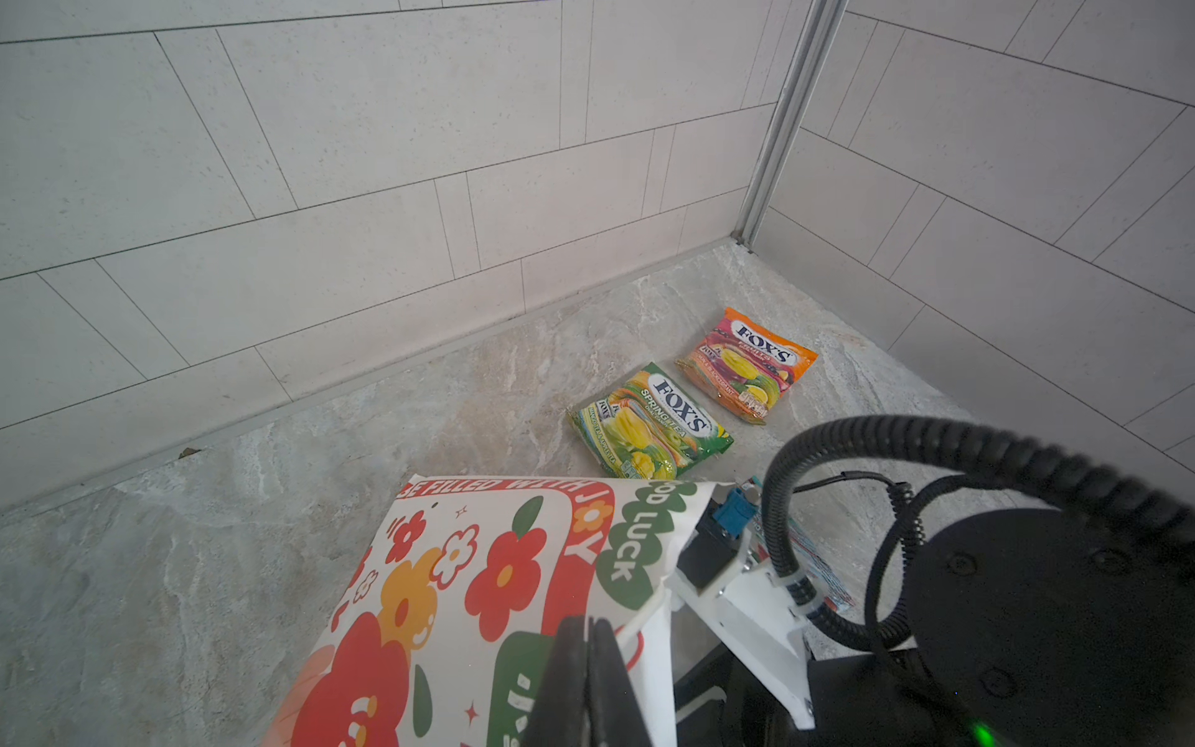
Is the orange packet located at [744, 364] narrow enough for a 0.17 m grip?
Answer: Yes.
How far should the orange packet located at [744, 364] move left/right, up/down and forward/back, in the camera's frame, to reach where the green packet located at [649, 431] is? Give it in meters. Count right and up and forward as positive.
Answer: [-0.132, -0.075, -0.065]
